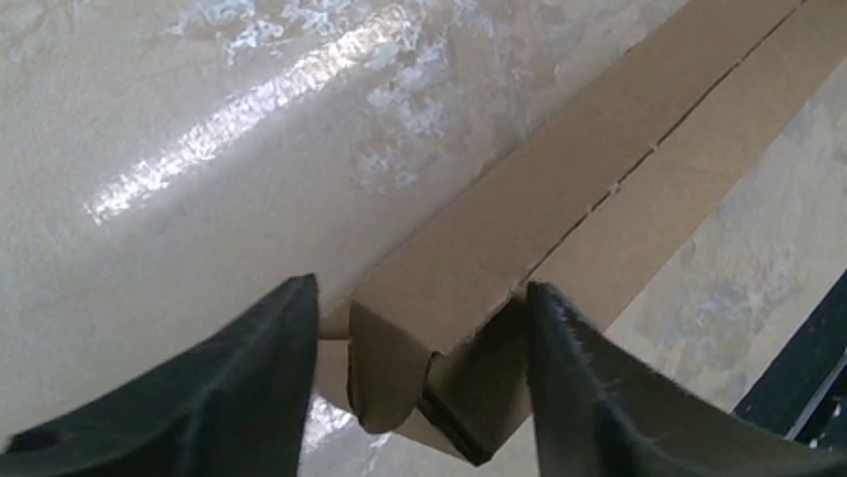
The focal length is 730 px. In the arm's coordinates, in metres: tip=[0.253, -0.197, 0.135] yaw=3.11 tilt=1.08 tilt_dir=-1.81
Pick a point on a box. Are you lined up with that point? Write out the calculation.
Box: pixel (639, 130)
Spot straight below the gripper: (420, 294)
Gap right in the picture ≈ 0.048 m
Gap up in the picture ≈ 0.037 m
Picture right, in the arm's axes = (cos(yaw), sin(yaw)) = (cos(3.11), sin(3.11)) = (-1.000, 0.032)
Picture up, in the arm's axes = (-sin(yaw), cos(yaw)) = (-0.032, -1.000)
Move = gap right × picture right + gap up × picture up = 0.048 × (-1.000, 0.032) + 0.037 × (-0.032, -1.000) = (-0.049, -0.035) m
New position = tip + move = (0.253, -0.197) + (-0.049, -0.035) = (0.204, -0.232) m
Distance to move = √((-0.049)² + (-0.035)²) = 0.060 m
Lined up (within 0.02 m)? 0.060 ≥ 0.02, so no
